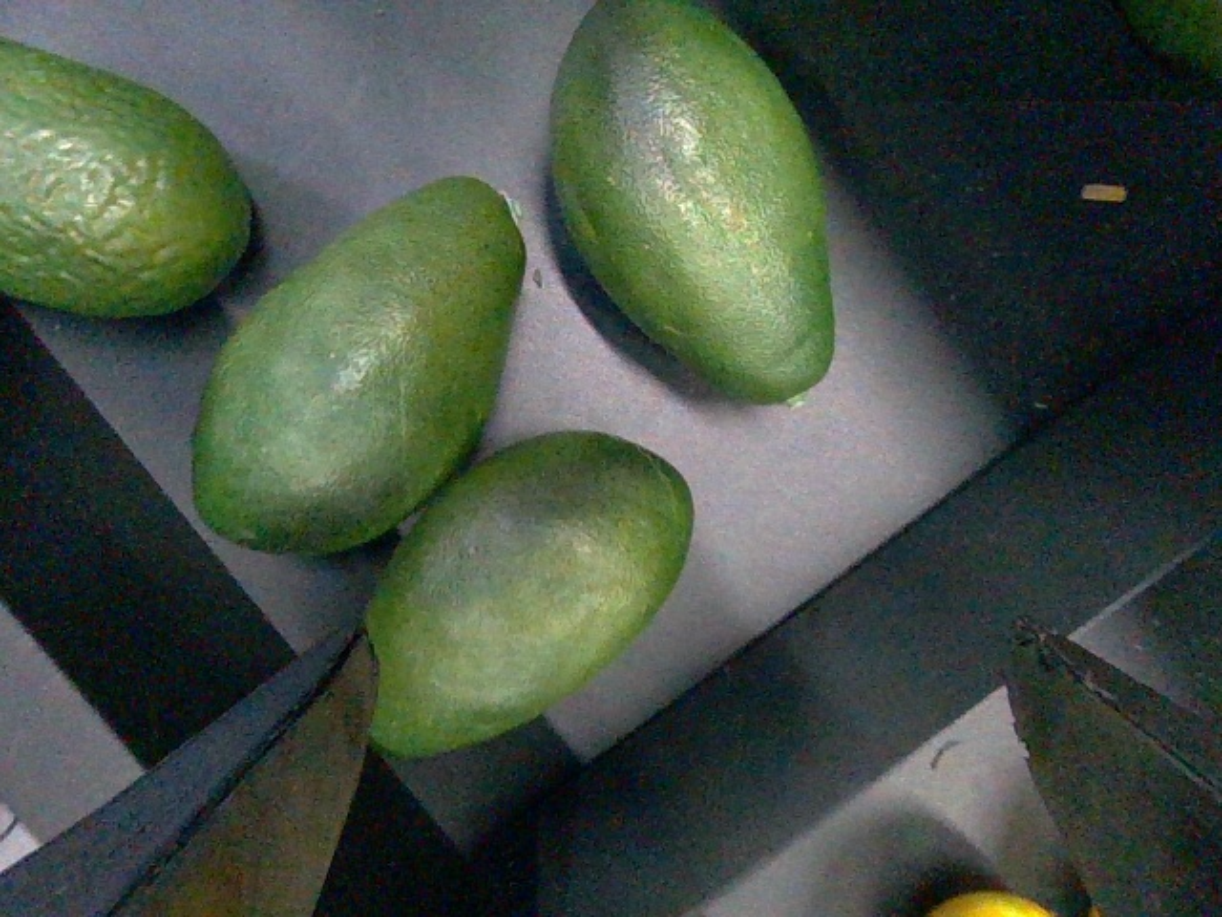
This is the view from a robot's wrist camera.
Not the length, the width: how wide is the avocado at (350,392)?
0.052 m
